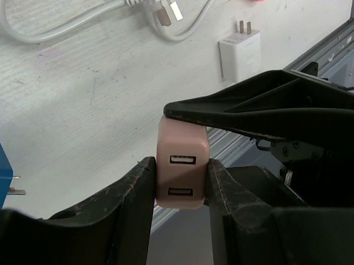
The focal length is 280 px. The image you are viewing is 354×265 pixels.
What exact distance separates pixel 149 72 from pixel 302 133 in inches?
8.96

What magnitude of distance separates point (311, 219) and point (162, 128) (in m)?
0.117

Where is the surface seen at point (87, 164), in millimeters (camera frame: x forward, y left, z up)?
(320, 101, -36)

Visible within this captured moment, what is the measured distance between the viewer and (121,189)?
99 millimetres

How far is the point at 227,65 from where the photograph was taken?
1.250 feet

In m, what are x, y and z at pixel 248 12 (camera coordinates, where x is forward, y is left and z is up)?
(0.383, -0.100, 0.167)

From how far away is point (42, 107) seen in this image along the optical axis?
0.266 m

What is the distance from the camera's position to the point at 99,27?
0.268m

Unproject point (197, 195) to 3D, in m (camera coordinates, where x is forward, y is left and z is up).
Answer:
(0.142, -0.010, -0.032)

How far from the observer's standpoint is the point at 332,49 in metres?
0.578

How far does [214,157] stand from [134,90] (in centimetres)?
20.7

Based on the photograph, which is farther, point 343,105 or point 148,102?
point 148,102

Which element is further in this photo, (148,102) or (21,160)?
(148,102)

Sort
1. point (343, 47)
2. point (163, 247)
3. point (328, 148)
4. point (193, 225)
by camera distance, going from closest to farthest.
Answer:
point (328, 148) < point (163, 247) < point (193, 225) < point (343, 47)

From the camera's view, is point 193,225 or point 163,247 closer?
point 163,247

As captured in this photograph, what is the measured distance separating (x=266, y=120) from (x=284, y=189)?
61 mm

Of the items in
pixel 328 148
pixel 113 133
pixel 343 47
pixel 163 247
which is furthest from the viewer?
pixel 343 47

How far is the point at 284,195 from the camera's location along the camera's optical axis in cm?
16.5

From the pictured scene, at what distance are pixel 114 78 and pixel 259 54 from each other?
20.6cm

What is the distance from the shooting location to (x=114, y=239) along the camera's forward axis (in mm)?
79

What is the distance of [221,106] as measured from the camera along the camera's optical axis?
0.525 ft

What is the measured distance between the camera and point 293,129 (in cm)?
12.7

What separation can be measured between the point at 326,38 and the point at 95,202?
2.009ft
